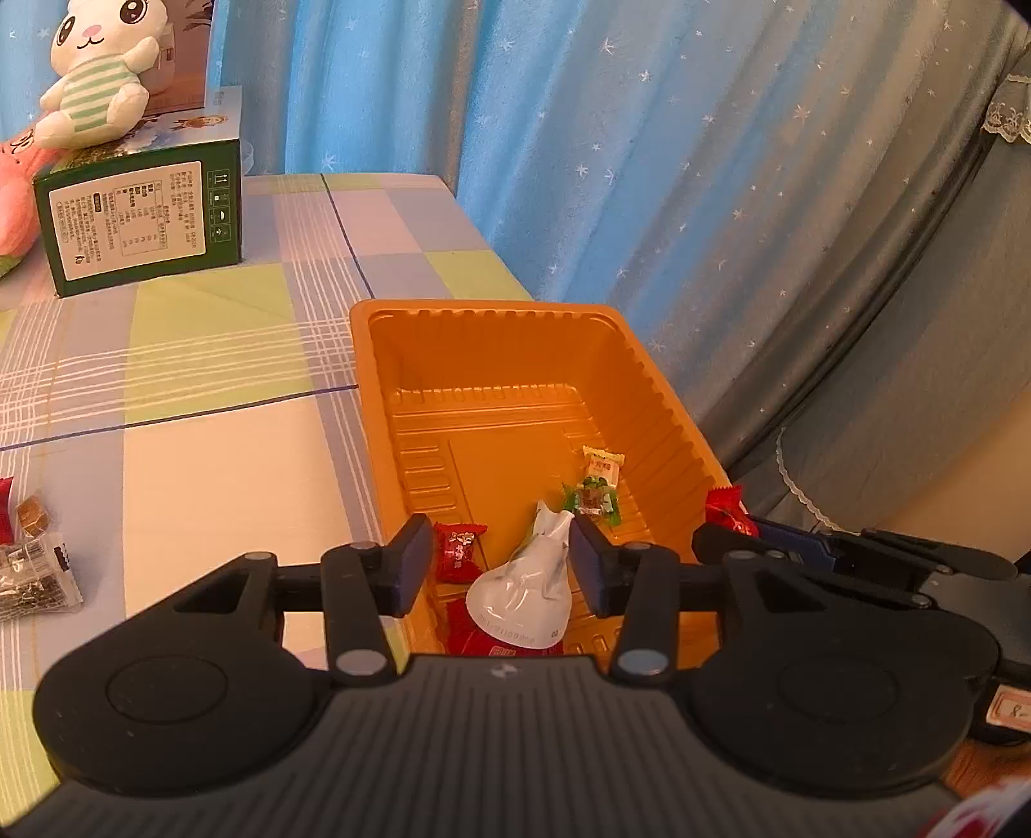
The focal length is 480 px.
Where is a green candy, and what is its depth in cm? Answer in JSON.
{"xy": [593, 501], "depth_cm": 31.2}
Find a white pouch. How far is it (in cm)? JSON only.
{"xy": [521, 595], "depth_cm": 22.8}
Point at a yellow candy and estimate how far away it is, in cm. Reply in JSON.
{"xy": [600, 466], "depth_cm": 34.2}
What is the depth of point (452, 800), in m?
0.04
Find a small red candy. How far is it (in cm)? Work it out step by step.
Location: (458, 552)
Edges: (459, 585), (461, 524)
Size in pixels = √((461 - 459)² + (585 - 524)²) = 61 px
True size ≈ 3.7 cm
Depth = focal length · true size / size in pixels = 480 · 3.7 / 61 = 29.1 cm
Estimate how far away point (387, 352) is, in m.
0.33
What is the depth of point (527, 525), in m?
0.31
